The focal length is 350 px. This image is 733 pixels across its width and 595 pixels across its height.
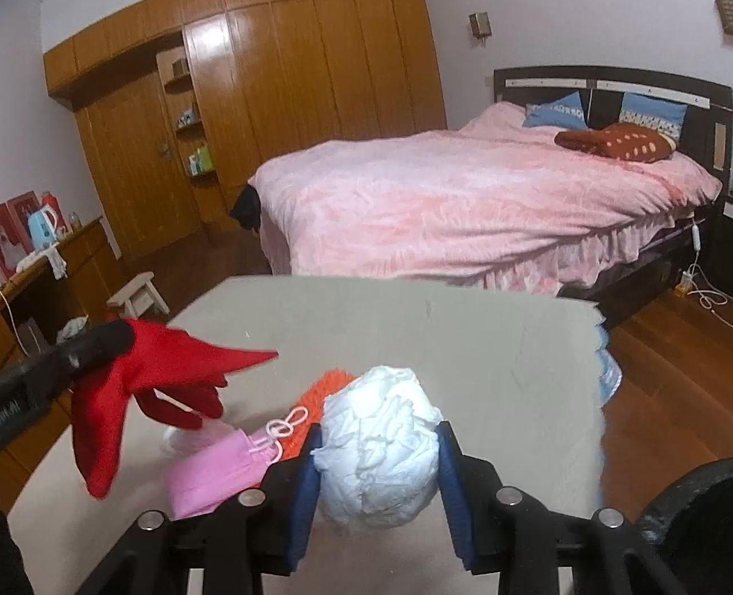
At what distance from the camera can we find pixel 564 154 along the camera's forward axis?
110.5 centimetres

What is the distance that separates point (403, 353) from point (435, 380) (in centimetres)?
4.9

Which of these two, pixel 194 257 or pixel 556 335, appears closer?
pixel 556 335

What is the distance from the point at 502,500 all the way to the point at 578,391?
0.231 meters

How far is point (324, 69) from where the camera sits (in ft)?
8.756

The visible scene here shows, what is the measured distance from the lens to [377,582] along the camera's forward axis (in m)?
0.152

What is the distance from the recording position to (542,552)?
4.9 centimetres

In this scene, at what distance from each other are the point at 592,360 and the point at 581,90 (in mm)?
2313

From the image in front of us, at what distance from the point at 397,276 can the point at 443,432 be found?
1.617 ft

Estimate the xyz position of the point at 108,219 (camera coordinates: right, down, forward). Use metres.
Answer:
(-2.713, -0.921, 2.878)

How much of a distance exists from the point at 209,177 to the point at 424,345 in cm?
320.6

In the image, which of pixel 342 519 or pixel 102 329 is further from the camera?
pixel 102 329

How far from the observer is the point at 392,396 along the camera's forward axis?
0.102 meters

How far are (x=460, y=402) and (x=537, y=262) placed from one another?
568 mm

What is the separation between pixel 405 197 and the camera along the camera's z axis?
2.311 ft

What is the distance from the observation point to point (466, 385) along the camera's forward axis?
10.96 inches

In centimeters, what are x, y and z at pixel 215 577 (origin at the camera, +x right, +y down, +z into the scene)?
(-2.9, 5.1, 4.5)

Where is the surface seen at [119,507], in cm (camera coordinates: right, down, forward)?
(-22.9, 18.0, 21.3)

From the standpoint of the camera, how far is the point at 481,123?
2150 mm

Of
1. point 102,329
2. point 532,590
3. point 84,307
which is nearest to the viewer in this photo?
point 532,590

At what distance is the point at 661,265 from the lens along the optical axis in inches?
37.55

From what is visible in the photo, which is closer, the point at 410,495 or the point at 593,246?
the point at 410,495

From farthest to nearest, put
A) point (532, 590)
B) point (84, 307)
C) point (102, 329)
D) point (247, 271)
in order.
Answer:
point (247, 271), point (84, 307), point (102, 329), point (532, 590)
